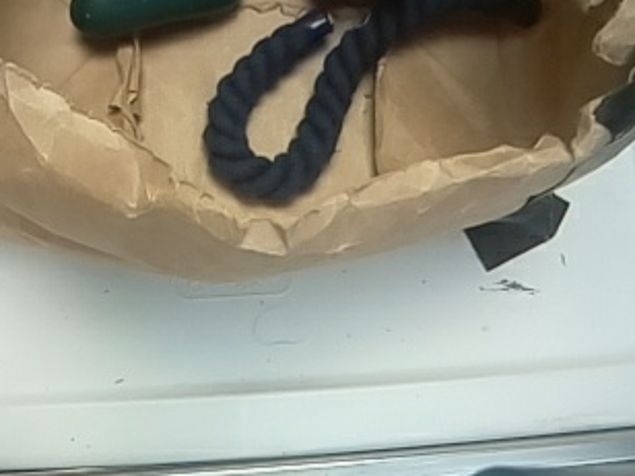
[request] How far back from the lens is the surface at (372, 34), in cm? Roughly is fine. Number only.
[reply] 29
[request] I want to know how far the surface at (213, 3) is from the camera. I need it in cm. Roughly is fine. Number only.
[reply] 28
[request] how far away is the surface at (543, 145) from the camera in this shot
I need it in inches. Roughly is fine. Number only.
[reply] 7
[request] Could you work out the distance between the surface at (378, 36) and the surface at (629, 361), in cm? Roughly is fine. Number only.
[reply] 17
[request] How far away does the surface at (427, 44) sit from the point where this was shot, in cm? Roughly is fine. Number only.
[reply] 31
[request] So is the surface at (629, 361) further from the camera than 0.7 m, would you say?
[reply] No
